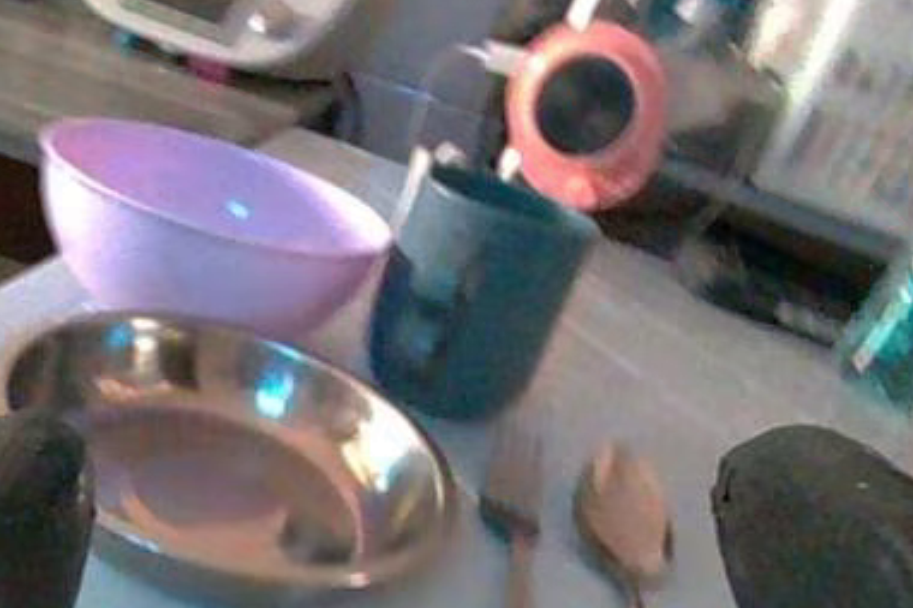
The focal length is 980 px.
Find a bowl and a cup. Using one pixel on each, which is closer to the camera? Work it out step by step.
Bowl: at (169, 219), depth ≈ 32.2 cm
Cup: at (484, 263), depth ≈ 35.8 cm
Comparison: 32.2 < 35.8
Closer: bowl
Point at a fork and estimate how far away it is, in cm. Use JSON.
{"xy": [510, 496], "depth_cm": 35.6}
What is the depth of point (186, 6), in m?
0.899
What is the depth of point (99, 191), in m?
0.331
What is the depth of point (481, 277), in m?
0.359
